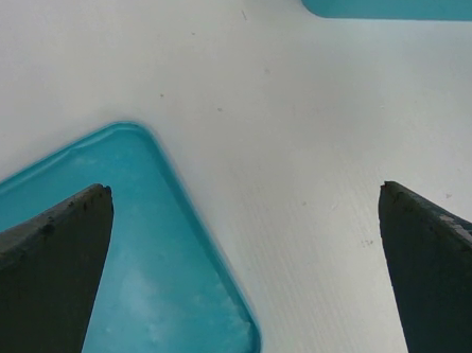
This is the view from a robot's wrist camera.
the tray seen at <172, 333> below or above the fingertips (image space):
Below
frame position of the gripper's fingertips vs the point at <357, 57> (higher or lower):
Lower
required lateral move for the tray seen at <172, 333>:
Left
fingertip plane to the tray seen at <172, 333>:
1 centimeter
